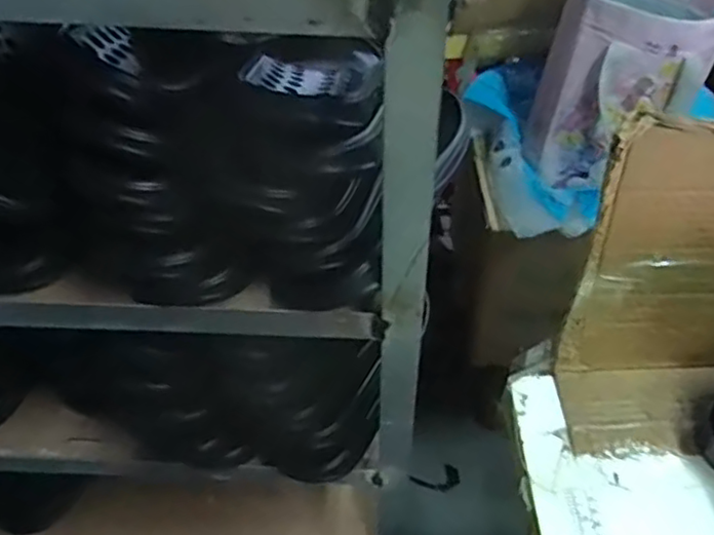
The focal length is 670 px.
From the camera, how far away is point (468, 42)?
977 mm

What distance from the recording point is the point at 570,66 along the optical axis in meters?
0.808

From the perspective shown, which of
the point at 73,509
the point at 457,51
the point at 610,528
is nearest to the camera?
the point at 610,528

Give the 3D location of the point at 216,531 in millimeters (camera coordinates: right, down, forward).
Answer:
(-175, 331, 843)

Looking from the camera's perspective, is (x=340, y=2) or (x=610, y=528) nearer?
(x=340, y=2)

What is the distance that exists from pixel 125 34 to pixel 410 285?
26.9 centimetres

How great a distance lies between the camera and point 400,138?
359 mm

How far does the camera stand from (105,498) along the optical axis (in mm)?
864

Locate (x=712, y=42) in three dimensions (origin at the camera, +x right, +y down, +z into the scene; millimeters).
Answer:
(405, -256, 746)

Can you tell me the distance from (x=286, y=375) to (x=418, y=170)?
0.264 m

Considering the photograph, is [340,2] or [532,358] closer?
[340,2]

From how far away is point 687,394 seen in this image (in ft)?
1.837

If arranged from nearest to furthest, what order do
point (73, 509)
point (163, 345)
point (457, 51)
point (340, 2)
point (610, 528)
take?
1. point (340, 2)
2. point (610, 528)
3. point (163, 345)
4. point (73, 509)
5. point (457, 51)

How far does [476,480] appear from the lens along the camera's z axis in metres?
1.213

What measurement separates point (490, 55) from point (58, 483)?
81.8 centimetres

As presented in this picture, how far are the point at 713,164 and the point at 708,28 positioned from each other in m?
0.343

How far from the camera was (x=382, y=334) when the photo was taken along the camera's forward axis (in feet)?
1.603

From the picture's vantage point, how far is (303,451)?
0.618 meters

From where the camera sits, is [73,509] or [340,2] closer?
[340,2]

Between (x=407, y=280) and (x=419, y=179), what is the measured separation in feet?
0.290

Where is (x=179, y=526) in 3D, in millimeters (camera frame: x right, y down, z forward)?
(-221, 322, 840)

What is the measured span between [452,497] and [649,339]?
746mm

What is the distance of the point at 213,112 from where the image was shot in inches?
17.03
